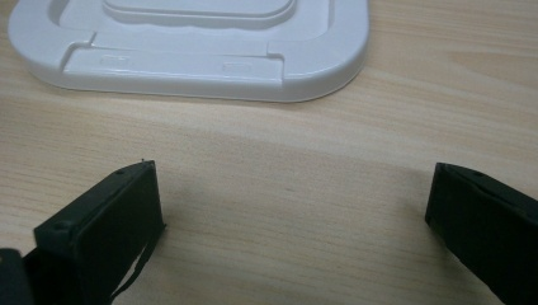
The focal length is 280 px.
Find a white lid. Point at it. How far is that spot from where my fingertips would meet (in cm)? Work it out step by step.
Where the fingertips would meet: at (290, 168), depth ≈ 11.2 cm
White lid: at (275, 50), depth ≈ 11.8 cm
Forward = object depth - fingertip depth = 11.8 - 11.2 = 0.6 cm
Right of the fingertips ≈ -0.6 cm
Down from the fingertips ≈ -5.0 cm
Total distance = √(forward² + right² + down²) = √(0.6² + (-0.6)² + (-5.0)²) = 5.1 cm
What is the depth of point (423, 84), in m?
0.125
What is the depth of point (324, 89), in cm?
11.8
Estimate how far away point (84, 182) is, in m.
0.104
